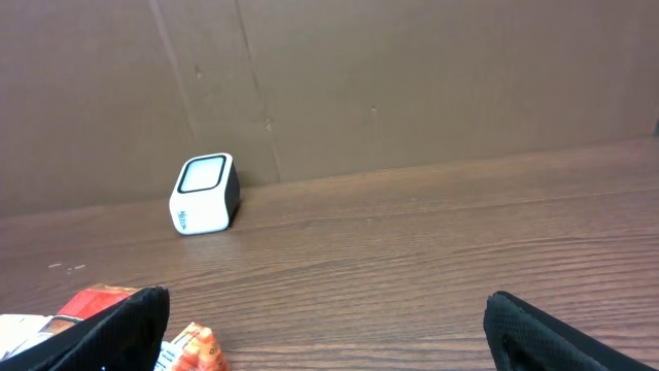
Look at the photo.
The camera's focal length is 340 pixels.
How much more forward travel do the fingers need to be level with the white barcode scanner seen at column 204, row 200? Don't use digits.

fifteen inches

With respect to the gripper, is the white barcode scanner seen at column 204, row 200 located on the left or on the right?

left

